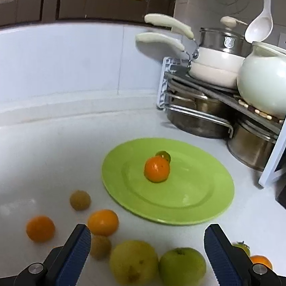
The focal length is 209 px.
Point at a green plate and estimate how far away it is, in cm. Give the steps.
Position in the image: (219, 190)
Endpoints: (101, 172), (234, 191)
Size in pixels = √((234 - 101)² + (191 - 172)²) = 134 px
Actual size ≈ 21.5 cm
Distance from the camera = focal length · actual size / size in pixels = 209 · 21.5 / 134 = 33.5 cm
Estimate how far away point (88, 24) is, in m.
0.411
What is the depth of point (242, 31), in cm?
40.0
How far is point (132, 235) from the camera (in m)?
0.253
